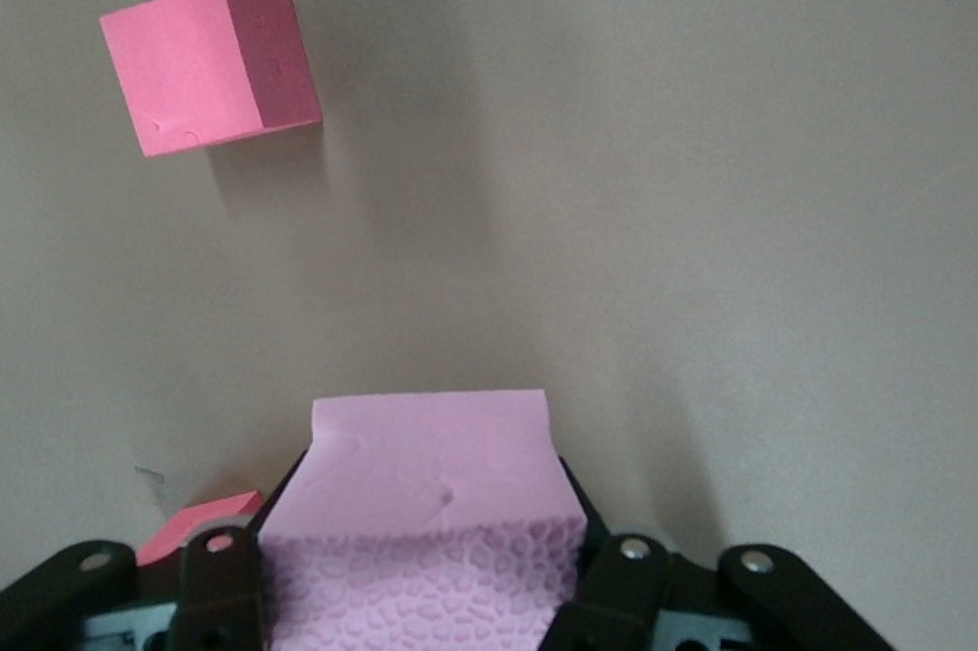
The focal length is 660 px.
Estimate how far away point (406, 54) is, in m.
0.31
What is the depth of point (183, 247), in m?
0.36
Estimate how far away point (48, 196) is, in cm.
36.4
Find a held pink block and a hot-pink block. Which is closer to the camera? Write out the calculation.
Held pink block: pixel (428, 508), depth ~ 12.7 cm
Hot-pink block: pixel (208, 68), depth ~ 26.4 cm
Compare the depths: 12.7 < 26.4
Closer: held pink block
